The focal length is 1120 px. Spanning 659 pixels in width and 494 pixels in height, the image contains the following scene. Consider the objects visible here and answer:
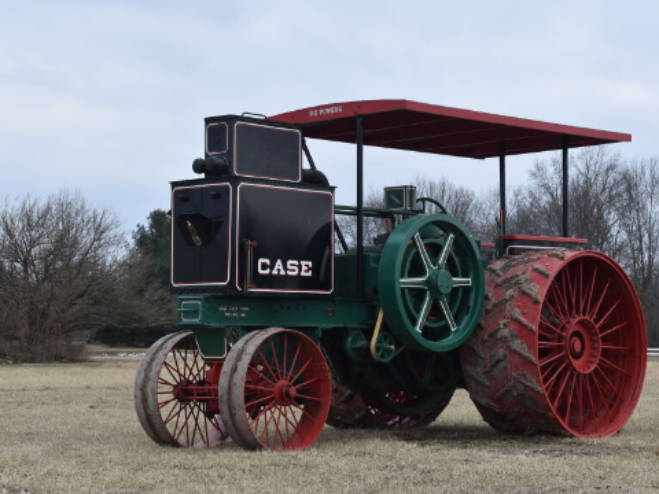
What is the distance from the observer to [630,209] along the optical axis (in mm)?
60152

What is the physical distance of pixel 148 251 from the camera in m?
61.2

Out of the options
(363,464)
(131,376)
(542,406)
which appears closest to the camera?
(363,464)

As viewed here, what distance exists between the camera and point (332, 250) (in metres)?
10.8

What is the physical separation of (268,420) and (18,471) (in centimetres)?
236

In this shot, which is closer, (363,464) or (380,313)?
(363,464)

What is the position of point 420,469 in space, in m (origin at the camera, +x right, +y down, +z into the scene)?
(0.71, 1.74, 8.71)

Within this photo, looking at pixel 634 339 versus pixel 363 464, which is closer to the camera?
pixel 363 464

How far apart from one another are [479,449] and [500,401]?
0.80m

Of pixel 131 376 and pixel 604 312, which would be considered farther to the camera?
pixel 131 376

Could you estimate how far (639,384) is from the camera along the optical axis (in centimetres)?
1213

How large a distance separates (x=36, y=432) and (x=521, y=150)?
6.58 meters

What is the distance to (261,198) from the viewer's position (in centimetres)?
1019

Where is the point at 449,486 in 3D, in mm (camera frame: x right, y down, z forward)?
(845, 1684, 7852)

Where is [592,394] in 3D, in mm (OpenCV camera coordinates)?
(2855, 1603, 12100)

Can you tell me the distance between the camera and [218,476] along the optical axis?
8.36 m

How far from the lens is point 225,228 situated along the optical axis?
1001 cm

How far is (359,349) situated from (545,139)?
3799 mm

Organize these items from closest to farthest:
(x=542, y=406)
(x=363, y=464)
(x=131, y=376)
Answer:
(x=363, y=464) → (x=542, y=406) → (x=131, y=376)

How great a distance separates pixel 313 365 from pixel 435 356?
2.01m

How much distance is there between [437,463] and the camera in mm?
9109

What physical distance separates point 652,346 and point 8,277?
3834 centimetres

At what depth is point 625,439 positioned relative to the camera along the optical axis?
11.1 meters
